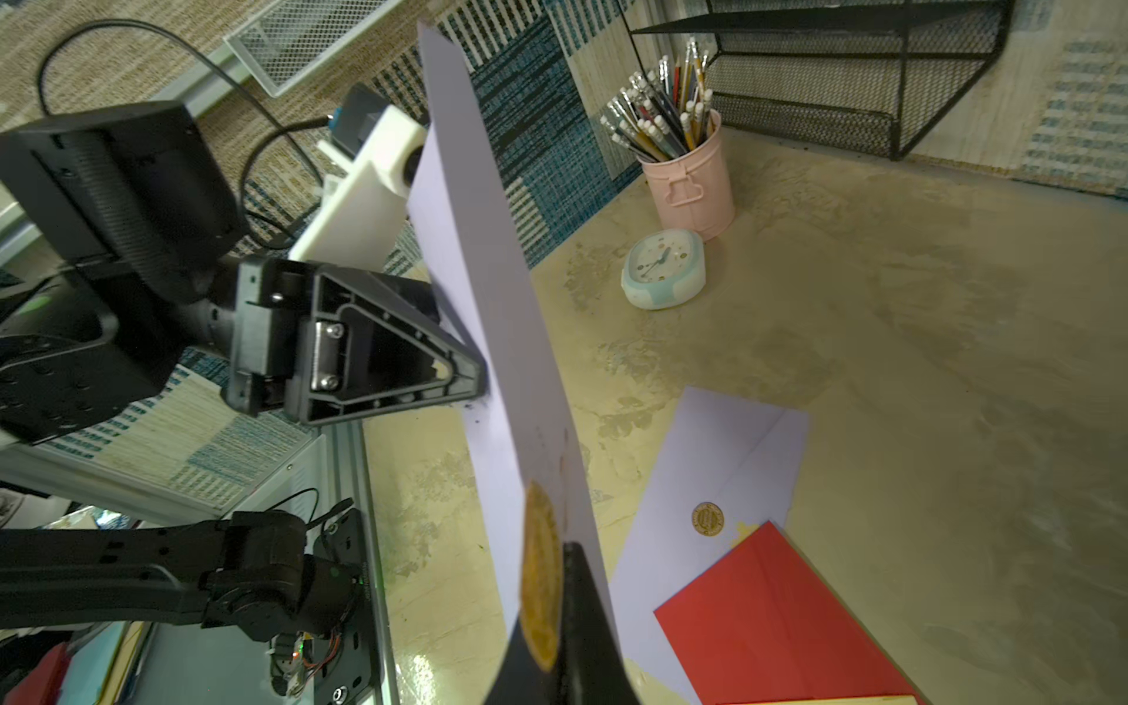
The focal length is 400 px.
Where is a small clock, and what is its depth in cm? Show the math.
Location: (664, 268)
Edges: (622, 272), (704, 266)
Span in pixels = √((704 - 622)² + (272 - 266)²) = 82 px
Actual span ≈ 9.5 cm
Distance from the camera = focal length × actual span / span in pixels = 400 × 9.5 / 82 = 46.3 cm
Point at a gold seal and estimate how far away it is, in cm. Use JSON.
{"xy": [707, 512], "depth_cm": 32.9}
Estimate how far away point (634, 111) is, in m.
0.446
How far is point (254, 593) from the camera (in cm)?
34.3
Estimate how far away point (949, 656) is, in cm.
22.9
